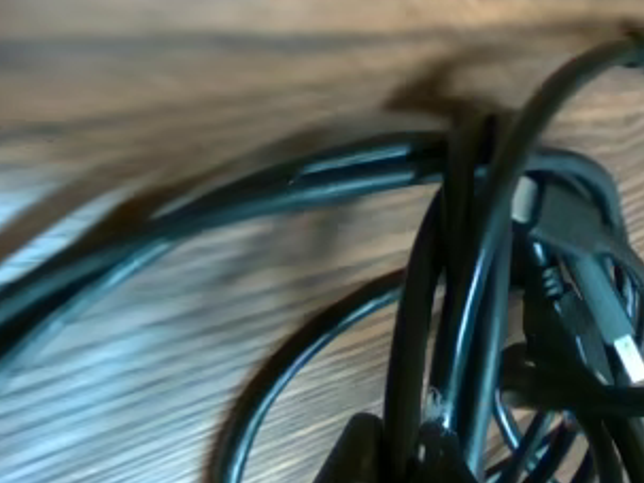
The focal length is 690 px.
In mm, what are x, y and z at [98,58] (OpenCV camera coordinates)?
(-28, -23, 91)

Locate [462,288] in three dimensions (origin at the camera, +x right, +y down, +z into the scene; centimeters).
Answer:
(2.2, 0.7, 10.4)

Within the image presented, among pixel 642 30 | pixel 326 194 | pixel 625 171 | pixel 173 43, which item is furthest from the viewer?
pixel 625 171

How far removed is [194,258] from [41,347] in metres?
0.026

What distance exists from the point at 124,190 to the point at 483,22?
0.066m

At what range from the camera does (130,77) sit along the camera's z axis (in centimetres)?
9.4

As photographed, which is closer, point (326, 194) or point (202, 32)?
point (202, 32)

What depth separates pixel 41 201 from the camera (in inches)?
3.85

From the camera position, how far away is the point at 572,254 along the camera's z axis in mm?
125

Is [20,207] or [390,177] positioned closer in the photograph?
[20,207]

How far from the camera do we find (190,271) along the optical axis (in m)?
0.116

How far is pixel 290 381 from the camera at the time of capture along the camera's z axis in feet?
0.469

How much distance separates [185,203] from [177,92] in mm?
18

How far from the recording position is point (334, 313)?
0.137 meters

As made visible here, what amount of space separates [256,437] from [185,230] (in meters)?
0.057

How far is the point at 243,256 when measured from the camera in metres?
0.120

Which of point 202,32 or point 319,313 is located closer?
point 202,32

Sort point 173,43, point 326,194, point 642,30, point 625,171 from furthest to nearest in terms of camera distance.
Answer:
1. point 625,171
2. point 642,30
3. point 326,194
4. point 173,43

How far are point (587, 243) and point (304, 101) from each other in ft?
0.195

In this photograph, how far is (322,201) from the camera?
120 mm

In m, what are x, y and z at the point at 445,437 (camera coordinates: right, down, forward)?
(0.015, 0.024, 0.085)

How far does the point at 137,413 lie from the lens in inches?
4.99
